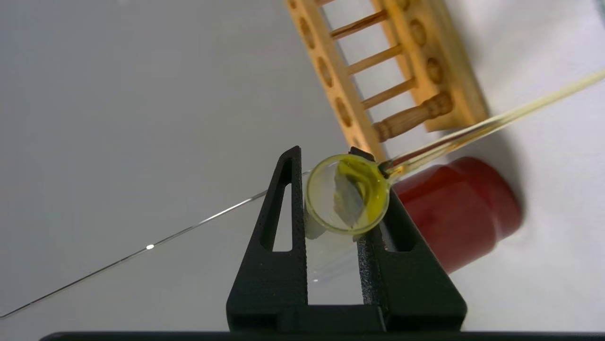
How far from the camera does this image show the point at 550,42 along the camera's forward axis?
0.147 meters

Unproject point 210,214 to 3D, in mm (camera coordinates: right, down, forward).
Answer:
(-120, 62, 410)

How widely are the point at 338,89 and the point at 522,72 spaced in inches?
4.09

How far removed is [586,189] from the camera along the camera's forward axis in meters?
0.165

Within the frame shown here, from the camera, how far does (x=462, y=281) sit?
1.248 ft

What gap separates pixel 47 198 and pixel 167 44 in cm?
24.6

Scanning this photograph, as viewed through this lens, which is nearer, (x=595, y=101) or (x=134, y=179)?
(x=595, y=101)

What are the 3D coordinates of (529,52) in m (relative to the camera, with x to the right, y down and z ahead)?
(0.122, -0.061, 0.160)

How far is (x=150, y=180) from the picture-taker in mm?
398

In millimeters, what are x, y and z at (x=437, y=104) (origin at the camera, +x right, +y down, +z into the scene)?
(98, -45, 216)

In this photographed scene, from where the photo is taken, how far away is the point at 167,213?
40.4cm

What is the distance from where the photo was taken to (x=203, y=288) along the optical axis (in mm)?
416

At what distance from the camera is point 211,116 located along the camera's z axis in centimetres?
40.1

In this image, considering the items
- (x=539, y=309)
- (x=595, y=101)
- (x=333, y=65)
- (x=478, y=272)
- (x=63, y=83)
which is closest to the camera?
(x=595, y=101)

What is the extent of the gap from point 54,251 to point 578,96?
52.9 cm

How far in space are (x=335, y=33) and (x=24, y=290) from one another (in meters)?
0.482

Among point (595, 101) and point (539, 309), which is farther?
point (539, 309)

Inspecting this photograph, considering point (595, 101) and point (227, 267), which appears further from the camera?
point (227, 267)

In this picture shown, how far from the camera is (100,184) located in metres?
0.390

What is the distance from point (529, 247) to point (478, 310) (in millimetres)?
190

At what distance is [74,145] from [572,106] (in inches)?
18.91

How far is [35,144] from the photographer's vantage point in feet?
1.232

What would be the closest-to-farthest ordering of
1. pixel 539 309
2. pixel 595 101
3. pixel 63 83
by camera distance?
pixel 595 101, pixel 539 309, pixel 63 83
